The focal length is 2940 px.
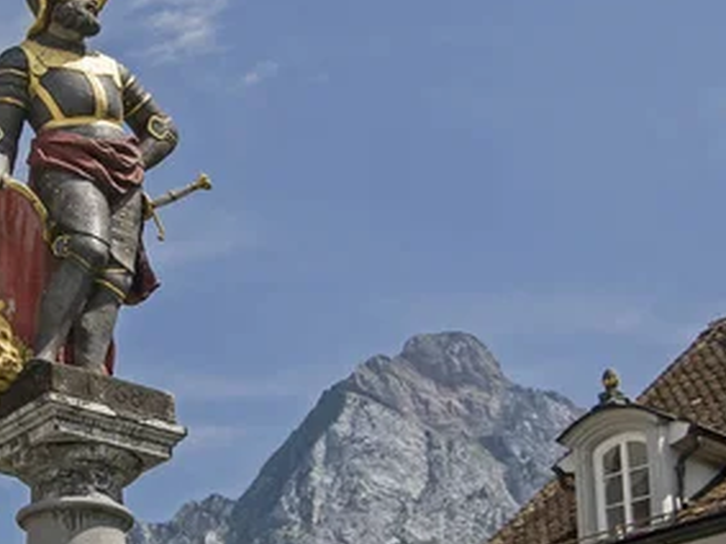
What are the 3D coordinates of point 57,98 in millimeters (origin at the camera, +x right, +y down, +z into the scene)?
(-1524, -865, 14644)

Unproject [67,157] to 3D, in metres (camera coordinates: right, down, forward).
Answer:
(-1.45, -0.56, 14.43)

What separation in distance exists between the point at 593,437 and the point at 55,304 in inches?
702

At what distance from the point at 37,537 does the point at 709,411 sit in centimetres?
1995

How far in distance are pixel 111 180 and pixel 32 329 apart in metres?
0.85

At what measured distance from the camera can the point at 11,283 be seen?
1436 centimetres

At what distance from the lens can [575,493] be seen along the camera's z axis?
1276 inches

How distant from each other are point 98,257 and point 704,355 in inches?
841

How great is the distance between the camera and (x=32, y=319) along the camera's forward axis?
14257 mm

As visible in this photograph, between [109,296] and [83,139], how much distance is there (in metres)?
0.79

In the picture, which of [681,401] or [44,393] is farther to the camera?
[681,401]

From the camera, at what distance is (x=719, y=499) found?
98.5 feet

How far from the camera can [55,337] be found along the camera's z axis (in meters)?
14.2

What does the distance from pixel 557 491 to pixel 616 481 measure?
2.49 m

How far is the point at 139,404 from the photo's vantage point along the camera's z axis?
14.2 meters

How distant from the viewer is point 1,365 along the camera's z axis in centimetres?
1404

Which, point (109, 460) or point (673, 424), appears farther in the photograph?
point (673, 424)

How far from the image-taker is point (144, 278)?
48.2 feet

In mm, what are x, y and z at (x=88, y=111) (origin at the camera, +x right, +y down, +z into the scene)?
(-1371, -801, 14660)

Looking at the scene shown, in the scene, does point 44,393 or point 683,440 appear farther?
point 683,440

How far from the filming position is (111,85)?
14818 millimetres
